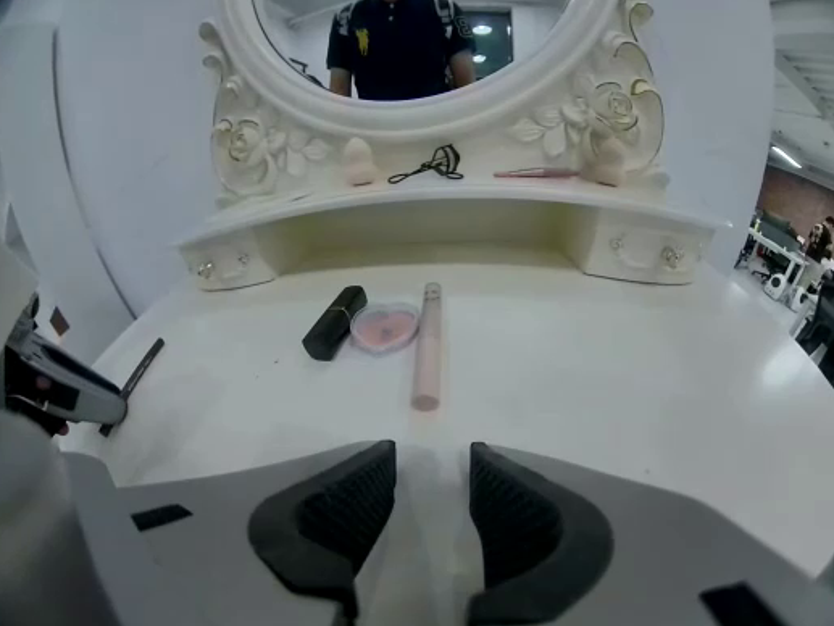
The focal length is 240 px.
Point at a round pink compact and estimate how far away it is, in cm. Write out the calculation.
Position in the image: (383, 326)
Edge pixels: (350, 328), (417, 328)
Size in the image = 417 − 350 = 67 px
Real size ≈ 5.0 cm
Distance from the camera = focal length × real size ÷ size in the image = 240 × 5.0 ÷ 67 = 17.9 cm
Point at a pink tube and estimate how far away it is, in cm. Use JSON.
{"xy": [429, 342], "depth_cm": 16.2}
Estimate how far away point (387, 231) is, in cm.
33.2
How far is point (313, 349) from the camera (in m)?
0.16
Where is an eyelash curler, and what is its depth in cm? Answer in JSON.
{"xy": [429, 165], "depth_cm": 26.0}
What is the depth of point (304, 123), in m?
0.25
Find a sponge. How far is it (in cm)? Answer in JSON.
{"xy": [357, 162], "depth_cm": 25.4}
